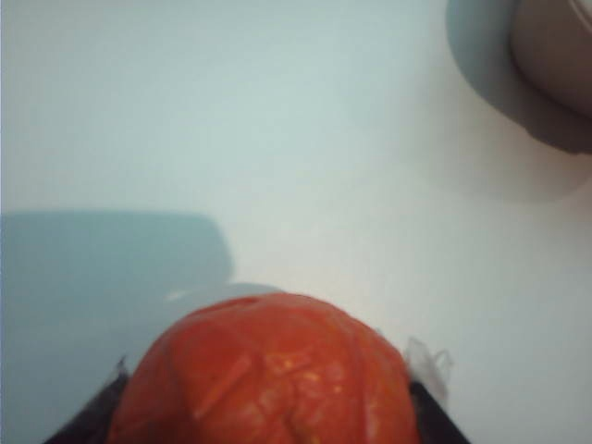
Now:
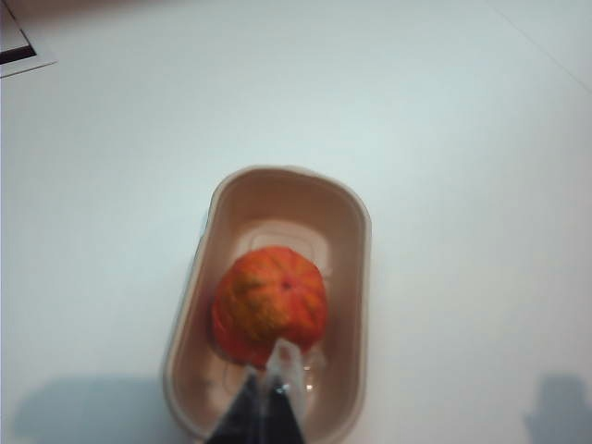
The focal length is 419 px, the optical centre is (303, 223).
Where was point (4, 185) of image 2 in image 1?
out of view
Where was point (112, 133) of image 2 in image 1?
out of view
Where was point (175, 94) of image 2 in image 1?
out of view
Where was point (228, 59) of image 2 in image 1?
out of view
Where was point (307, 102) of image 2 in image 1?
out of view
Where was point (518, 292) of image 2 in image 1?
out of view
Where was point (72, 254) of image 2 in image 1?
out of view
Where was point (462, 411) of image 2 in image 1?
out of view
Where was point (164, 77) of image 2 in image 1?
out of view
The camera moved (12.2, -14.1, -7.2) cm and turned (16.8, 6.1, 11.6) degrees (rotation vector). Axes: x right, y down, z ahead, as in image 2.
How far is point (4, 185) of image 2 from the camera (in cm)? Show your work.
In image 1: out of view, so can't triangulate
Estimated depth ≈ 30.4 cm
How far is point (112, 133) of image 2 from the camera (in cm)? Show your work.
In image 1: out of view, so can't triangulate
Estimated depth ≈ 34.1 cm
